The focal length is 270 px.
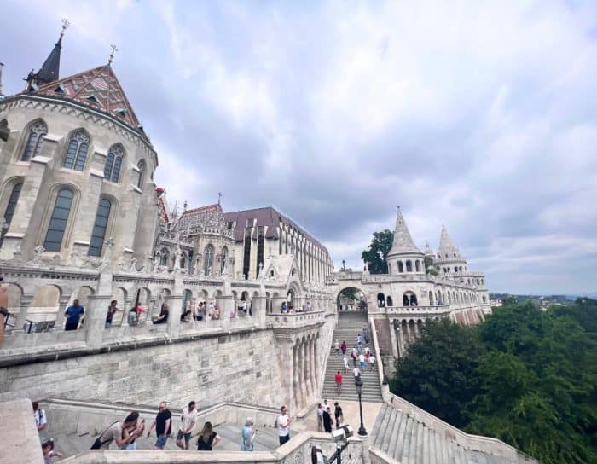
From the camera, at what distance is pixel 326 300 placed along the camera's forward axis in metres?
31.5

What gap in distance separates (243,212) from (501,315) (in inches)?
1520

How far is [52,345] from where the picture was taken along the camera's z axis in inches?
302

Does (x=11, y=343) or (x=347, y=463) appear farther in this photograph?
(x=347, y=463)

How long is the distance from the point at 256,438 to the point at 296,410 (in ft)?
28.4

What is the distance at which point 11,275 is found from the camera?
7477mm

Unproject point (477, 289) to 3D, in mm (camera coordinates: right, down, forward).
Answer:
(43023, 13862, 65625)

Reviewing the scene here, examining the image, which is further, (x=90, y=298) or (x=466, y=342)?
(x=466, y=342)

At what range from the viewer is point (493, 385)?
64.6ft

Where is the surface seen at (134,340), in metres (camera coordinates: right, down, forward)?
(-5.73, 3.80, 9.52)

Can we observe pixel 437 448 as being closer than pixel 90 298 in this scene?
No

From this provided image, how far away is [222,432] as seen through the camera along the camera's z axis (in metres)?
9.62

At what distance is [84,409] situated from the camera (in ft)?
22.7

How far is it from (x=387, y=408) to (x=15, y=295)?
75.4ft

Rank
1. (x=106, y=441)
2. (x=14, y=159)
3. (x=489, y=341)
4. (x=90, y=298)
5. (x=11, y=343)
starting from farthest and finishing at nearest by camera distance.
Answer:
(x=489, y=341), (x=14, y=159), (x=90, y=298), (x=11, y=343), (x=106, y=441)

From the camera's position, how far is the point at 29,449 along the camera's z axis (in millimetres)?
3447

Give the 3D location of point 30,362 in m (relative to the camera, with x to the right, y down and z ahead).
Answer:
(-6.95, 3.37, 7.06)

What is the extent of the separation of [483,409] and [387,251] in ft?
116

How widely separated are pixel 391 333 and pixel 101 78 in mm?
37299

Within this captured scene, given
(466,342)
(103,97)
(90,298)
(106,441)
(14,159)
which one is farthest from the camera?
(466,342)

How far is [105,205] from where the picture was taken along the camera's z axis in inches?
685

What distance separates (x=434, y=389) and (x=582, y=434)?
9261 millimetres

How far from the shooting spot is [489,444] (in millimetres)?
17203
